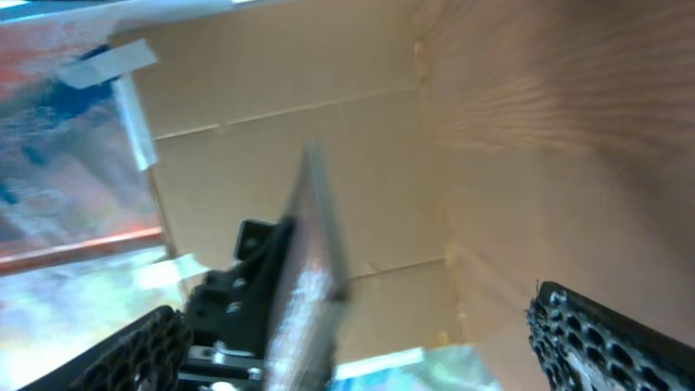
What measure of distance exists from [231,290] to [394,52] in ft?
2.04

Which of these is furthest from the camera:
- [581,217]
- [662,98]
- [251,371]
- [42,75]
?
[42,75]

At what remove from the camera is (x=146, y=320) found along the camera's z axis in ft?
0.26

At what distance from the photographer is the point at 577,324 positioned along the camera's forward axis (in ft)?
0.25

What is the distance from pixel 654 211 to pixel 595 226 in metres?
0.06

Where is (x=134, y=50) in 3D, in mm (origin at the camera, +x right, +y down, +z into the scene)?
(-409, -278, 680)

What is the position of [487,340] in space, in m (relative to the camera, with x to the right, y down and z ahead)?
(0.269, 0.277, 0.661)

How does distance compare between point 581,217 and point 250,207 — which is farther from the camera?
point 250,207

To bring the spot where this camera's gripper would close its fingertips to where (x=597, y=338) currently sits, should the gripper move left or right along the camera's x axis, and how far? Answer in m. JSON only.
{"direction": "right", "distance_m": 0.051}

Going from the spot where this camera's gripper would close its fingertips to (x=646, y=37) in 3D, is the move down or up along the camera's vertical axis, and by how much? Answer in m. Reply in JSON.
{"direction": "up", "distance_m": 0.139}

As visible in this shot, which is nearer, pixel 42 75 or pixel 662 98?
pixel 662 98

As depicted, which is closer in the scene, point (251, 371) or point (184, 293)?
point (251, 371)

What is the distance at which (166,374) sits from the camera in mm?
88

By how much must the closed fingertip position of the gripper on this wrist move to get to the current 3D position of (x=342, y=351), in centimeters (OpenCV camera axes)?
(-0.4, 33.2, 72.2)

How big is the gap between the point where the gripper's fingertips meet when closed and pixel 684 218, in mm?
264

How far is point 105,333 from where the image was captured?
2.561 feet

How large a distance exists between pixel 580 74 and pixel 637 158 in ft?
0.28

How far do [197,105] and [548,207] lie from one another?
2.102ft

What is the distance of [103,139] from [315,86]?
0.44 m

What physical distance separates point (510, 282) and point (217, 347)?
1.473 ft

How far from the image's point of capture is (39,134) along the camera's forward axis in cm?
69.8

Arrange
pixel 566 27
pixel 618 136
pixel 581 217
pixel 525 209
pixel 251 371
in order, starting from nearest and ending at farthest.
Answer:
pixel 251 371 → pixel 618 136 → pixel 566 27 → pixel 581 217 → pixel 525 209

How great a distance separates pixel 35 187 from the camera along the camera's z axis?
71.5cm

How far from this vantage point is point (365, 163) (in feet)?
2.45

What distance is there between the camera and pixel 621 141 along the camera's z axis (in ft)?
0.88

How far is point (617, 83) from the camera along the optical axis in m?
0.26

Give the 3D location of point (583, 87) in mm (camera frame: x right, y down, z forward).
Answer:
(203, -90, 296)
